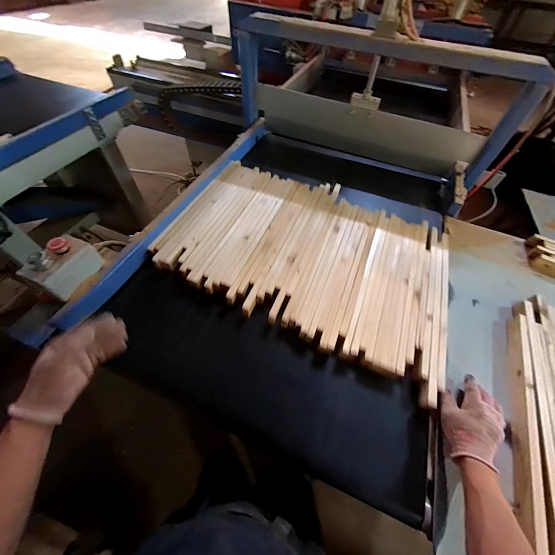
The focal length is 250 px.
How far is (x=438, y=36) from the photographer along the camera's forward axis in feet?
4.346

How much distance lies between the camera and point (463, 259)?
0.737 meters

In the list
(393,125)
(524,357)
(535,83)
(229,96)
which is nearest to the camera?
(524,357)

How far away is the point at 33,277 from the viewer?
0.524 metres

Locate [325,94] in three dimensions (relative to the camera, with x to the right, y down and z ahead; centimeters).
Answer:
(31.5, -121.1, 164.6)

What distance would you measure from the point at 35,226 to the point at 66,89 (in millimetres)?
1042

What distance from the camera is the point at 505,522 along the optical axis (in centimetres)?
33.0

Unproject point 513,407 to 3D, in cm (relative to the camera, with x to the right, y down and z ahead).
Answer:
(49.9, 27.5, 52.5)

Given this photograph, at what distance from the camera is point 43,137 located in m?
0.980

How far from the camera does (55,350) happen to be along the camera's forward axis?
0.385 metres

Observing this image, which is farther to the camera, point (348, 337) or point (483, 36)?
point (483, 36)

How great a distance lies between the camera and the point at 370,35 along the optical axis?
751 millimetres

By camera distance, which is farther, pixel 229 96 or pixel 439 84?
pixel 229 96

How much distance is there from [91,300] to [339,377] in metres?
0.606

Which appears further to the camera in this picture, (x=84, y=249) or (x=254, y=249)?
(x=254, y=249)

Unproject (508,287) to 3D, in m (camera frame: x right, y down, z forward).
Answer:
(0.619, 0.026, 0.666)

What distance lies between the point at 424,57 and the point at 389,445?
108.6 centimetres

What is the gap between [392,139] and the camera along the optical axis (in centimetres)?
108.6

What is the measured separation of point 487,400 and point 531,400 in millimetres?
107

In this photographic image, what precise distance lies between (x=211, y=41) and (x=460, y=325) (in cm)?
281.2

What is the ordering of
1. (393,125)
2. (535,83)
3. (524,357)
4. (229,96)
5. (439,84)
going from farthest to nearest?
(229,96), (439,84), (393,125), (535,83), (524,357)

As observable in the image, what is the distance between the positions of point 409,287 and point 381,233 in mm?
197

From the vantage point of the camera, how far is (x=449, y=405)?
49.3cm
